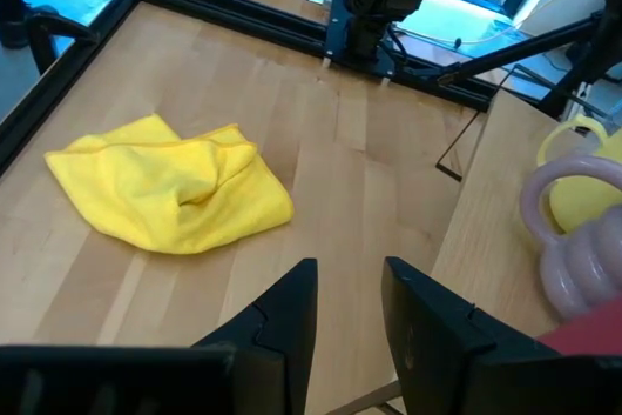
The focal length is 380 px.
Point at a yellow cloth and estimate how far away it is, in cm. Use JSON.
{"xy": [173, 193], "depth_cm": 35.0}
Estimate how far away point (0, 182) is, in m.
0.37
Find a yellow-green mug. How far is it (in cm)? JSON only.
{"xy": [582, 198], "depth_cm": 29.7}
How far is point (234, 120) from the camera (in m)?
0.51
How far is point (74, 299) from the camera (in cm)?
33.2
